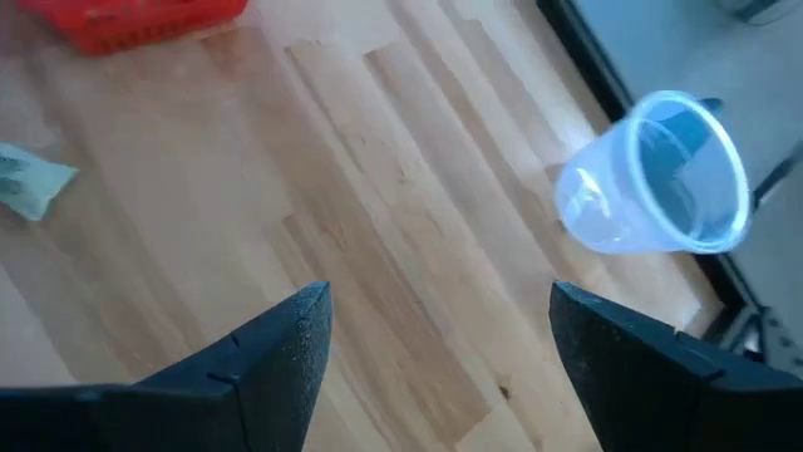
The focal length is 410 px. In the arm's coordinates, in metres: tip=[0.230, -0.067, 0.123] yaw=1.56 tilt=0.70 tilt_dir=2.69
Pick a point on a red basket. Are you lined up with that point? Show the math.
Red basket: at (107, 25)
Spot straight below the gripper: (344, 318)
Offset right in the image: about -0.129 m
Offset up in the image: about 0.133 m
Image right, in the arm's axes = (cos(yaw), sin(yaw)) = (cos(1.56), sin(1.56)) = (0.011, 1.000)
Image up, in the arm's axes = (-sin(yaw), cos(yaw)) = (-1.000, 0.011)
Move = offset right * image right + offset up * image up = -0.129 * (0.011, 1.000) + 0.133 * (-1.000, 0.011) = (-0.134, -0.128) m
Target = tip + move = (0.230, -0.067) + (-0.134, -0.128) = (0.096, -0.195) m
Distance to move = sqrt((-0.134)^2 + (-0.128)^2) = 0.185 m
Lined up (within 0.02 m)? 0.185 >= 0.02, so no
